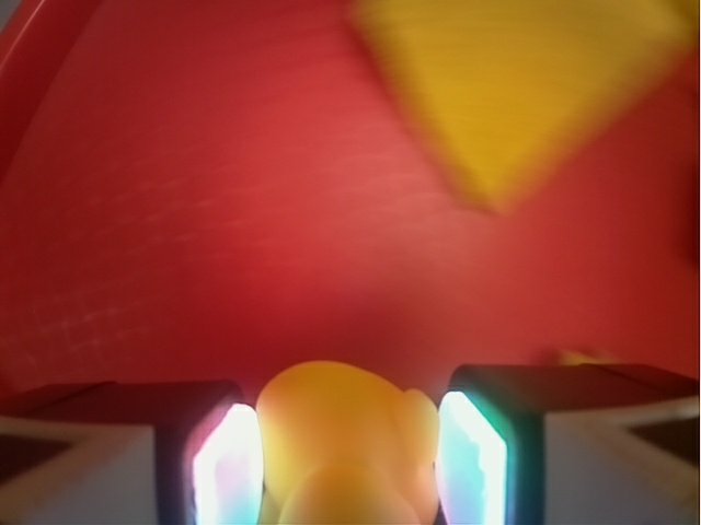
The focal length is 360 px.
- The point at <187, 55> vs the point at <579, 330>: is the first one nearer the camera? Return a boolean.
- true
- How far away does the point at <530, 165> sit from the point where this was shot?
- Depth: 11.9 cm.
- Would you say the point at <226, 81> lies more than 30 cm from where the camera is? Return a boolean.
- false
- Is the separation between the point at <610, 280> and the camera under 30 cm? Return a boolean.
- true
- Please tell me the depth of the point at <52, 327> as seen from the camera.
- Its depth is about 11.3 cm.
